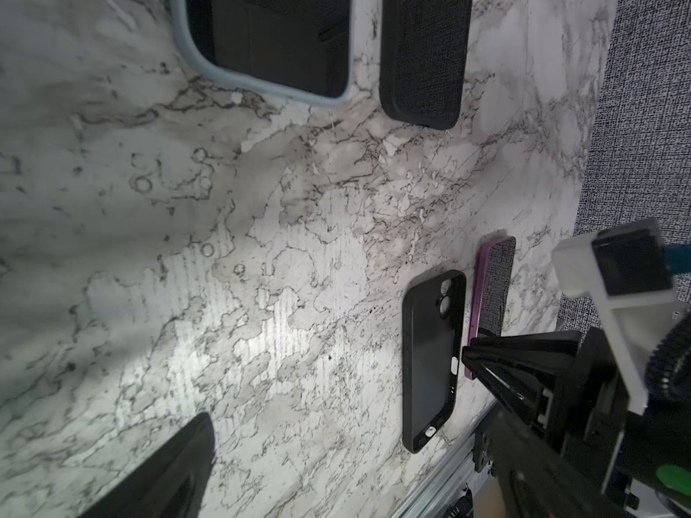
(1) How much space is there between your fingertips and the black textured slab at x=423, y=58? Answer in a sentence.
Solution: The distance separating the black textured slab at x=423, y=58 from the fingertips is 0.187 metres.
(2) Compute the lateral displacement of the pale-rimmed slab at x=274, y=44 from the center of the fingertips. Answer in a sentence.
Solution: Lining my fingers up with the pale-rimmed slab at x=274, y=44 takes a sideways move of 0.028 metres left.
(3) How far is the pale-rimmed slab at x=274, y=44 from the tool's pointing line, up or down, in the wrist camera image? Answer in a sentence.
Solution: Relative to where the jaws point in the wrist view, the pale-rimmed slab at x=274, y=44 is 0.108 metres up.
(4) Compute the distance along the gripper's forward axis from the finger tips to the pale-rimmed slab at x=274, y=44. Answer in a sentence.
Solution: The forward distance from the fingertips along the gripper's axis to the pale-rimmed slab at x=274, y=44 is 0.076 metres.
